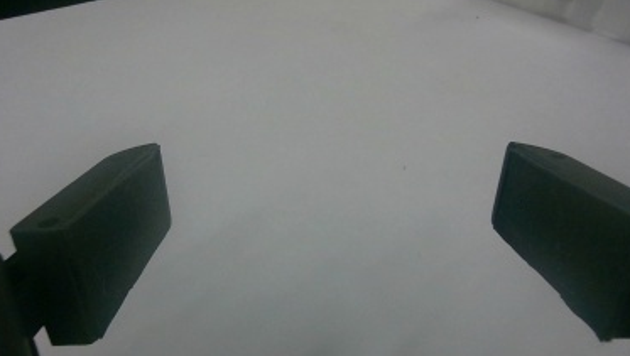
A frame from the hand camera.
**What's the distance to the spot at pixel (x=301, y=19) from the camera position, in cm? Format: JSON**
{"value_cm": 35.7}

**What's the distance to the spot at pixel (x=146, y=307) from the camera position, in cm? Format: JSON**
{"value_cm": 14.5}

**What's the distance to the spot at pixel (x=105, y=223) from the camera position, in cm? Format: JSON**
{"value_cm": 6.9}

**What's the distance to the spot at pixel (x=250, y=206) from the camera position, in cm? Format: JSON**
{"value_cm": 18.5}

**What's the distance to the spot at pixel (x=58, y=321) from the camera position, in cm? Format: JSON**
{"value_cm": 6.3}

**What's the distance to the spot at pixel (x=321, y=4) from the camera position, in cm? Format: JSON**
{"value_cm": 38.8}

